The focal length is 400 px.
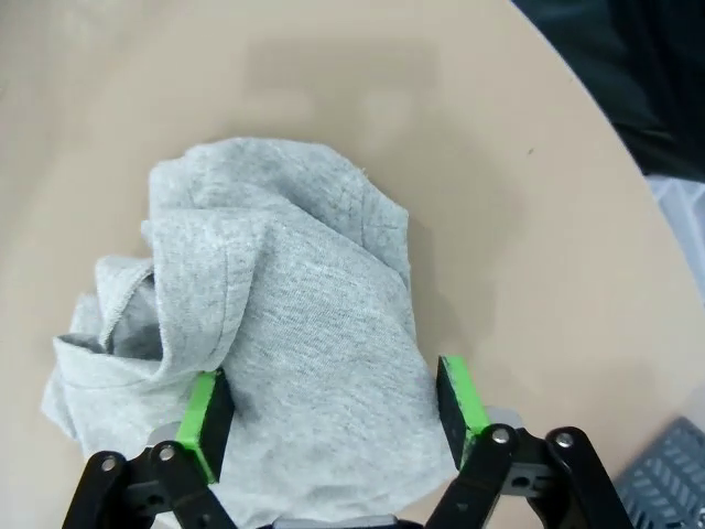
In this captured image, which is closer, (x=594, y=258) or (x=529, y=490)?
(x=529, y=490)

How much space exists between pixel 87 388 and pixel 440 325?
0.154m

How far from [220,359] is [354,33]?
13.4cm

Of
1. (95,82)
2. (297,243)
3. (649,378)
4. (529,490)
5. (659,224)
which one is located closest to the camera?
(529,490)

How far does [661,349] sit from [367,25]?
25.0cm

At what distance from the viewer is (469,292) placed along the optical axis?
0.586 ft

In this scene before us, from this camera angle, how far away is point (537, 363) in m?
0.192

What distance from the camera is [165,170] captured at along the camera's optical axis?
0.135 metres

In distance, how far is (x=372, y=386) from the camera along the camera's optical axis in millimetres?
122

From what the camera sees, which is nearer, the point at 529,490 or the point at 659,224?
the point at 529,490

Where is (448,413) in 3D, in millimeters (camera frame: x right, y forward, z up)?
(30, 118, -44)

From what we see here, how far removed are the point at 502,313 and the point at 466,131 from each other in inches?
3.39

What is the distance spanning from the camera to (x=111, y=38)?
13.5cm

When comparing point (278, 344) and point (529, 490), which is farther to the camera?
point (278, 344)

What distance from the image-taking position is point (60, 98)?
0.140 m

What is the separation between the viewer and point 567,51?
0.284 metres

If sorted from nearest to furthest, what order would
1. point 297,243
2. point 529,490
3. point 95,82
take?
point 529,490 → point 297,243 → point 95,82

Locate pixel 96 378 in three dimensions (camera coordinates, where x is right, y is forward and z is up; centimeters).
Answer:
(-9.3, 12.2, -3.8)

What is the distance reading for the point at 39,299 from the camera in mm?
166

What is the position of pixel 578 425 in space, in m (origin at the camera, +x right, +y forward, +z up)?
(0.140, 0.209, -0.094)

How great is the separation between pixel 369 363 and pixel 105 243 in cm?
13.3

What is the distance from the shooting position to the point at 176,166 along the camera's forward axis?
135 millimetres

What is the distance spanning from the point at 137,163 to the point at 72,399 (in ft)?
0.343
